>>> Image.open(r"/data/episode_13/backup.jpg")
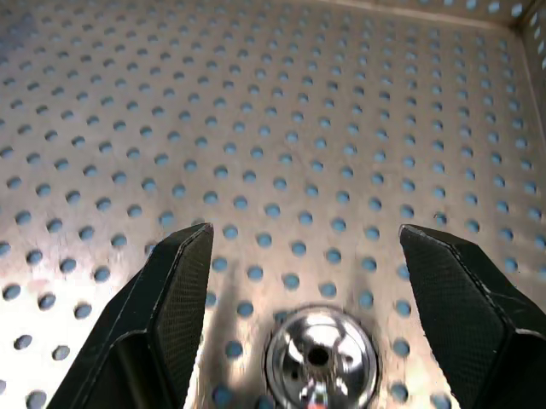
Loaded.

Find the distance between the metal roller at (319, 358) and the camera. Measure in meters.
Around 0.12 m

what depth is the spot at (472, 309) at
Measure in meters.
Around 0.07 m

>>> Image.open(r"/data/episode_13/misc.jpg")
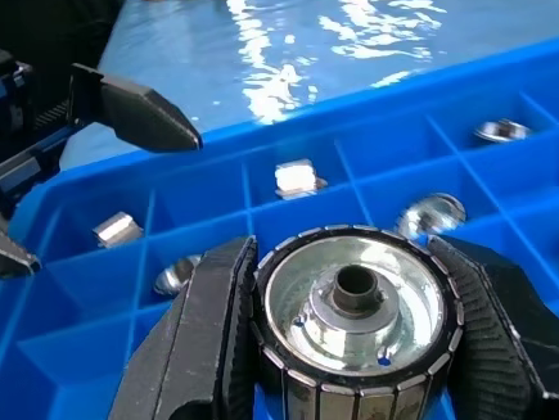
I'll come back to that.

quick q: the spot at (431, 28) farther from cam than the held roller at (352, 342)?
Yep

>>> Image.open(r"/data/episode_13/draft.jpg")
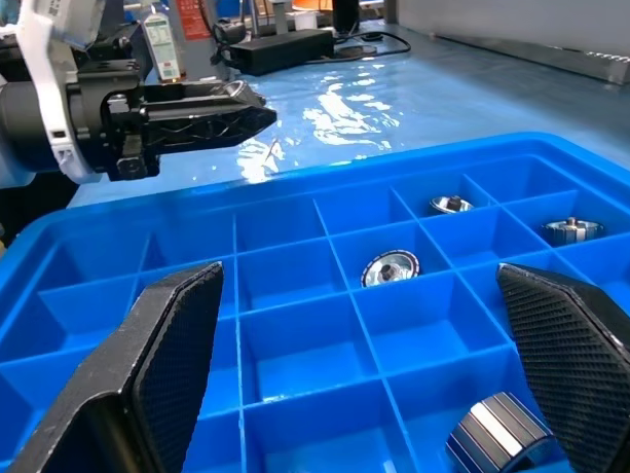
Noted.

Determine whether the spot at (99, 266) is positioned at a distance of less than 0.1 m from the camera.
Nope

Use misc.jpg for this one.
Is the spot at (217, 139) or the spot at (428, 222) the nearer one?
The spot at (428, 222)

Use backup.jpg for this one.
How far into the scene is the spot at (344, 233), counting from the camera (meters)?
Around 0.15 m

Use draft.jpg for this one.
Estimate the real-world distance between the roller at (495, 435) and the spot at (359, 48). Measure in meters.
Around 0.90 m

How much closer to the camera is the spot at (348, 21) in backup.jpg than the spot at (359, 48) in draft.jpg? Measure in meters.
0.65 m

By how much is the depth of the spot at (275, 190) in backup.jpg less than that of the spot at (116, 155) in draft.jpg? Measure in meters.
0.05 m

